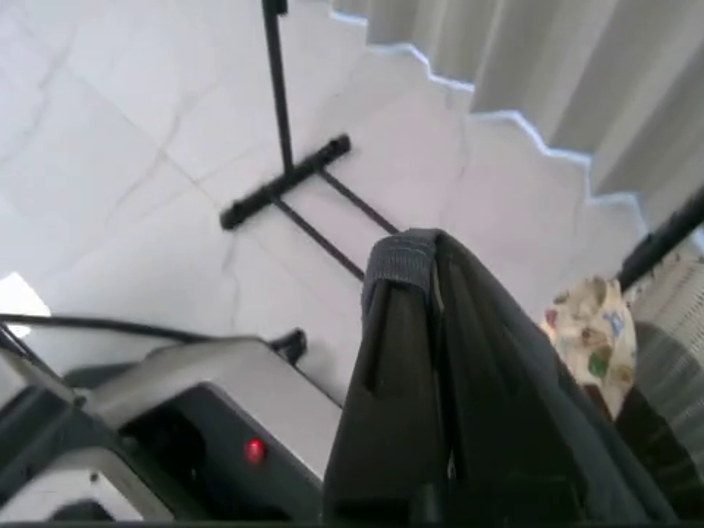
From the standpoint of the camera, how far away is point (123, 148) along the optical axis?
121.6 centimetres

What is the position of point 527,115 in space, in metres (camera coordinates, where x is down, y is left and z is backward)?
(-0.421, -0.496, -1.307)

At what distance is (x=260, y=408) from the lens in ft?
2.169

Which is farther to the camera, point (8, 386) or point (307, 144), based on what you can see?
point (307, 144)

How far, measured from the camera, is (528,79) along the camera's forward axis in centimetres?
123.5

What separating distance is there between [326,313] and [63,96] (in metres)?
0.940

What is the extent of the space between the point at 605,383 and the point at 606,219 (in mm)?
859

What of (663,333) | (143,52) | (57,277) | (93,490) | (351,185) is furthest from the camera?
(143,52)

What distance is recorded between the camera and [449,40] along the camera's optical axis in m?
1.306

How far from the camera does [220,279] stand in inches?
41.11

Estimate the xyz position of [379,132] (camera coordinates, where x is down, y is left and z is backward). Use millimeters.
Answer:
(-361, -76, -1300)

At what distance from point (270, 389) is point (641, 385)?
61.5cm

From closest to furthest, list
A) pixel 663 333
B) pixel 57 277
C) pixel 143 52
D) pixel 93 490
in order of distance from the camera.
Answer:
pixel 93 490, pixel 663 333, pixel 57 277, pixel 143 52

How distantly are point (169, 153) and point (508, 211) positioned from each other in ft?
2.851

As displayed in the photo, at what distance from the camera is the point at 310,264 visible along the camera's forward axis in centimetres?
107.4

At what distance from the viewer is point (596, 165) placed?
1.207 m

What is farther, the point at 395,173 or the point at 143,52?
the point at 143,52

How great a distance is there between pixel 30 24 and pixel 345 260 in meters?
1.217

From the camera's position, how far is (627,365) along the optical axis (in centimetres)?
45.0

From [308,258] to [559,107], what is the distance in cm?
74.8

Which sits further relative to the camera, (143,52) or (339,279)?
(143,52)

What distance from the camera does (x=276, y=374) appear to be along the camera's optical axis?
27.35 inches

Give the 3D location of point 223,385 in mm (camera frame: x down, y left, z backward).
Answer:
(169, 178, -670)
